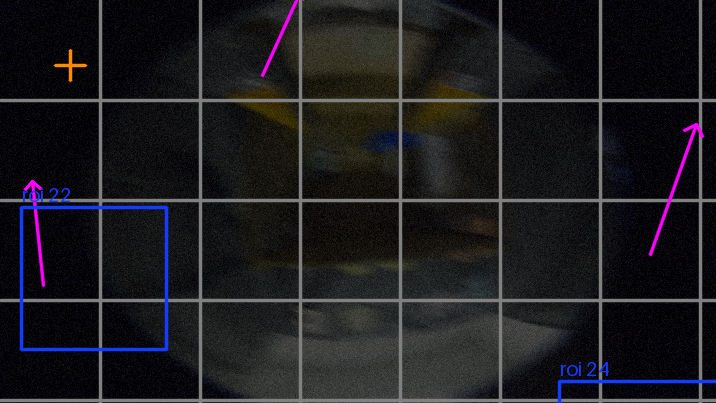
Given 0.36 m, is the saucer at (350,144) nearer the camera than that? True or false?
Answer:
false
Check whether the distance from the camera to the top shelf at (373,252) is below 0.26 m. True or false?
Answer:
false
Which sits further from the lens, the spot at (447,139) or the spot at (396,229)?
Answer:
spot at (396,229)
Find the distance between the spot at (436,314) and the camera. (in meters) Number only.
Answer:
0.913
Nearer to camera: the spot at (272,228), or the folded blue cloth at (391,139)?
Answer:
spot at (272,228)
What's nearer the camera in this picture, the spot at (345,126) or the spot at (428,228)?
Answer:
spot at (345,126)
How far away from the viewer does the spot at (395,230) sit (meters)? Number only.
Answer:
0.653
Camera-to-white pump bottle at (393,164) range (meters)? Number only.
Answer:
0.623
